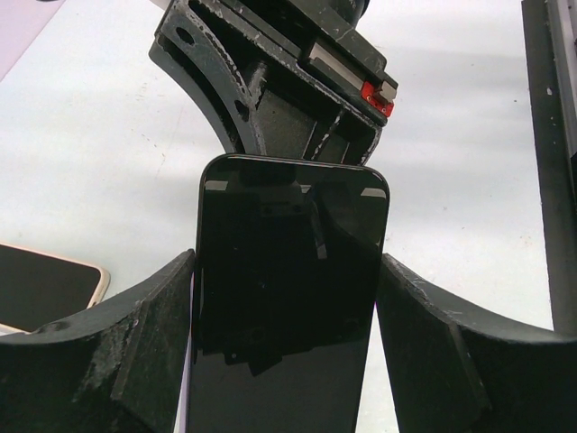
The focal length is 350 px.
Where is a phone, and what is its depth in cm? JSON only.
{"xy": [291, 232], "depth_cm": 13.5}
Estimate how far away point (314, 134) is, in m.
0.167
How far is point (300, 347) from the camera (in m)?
0.140
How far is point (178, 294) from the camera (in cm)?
11.8
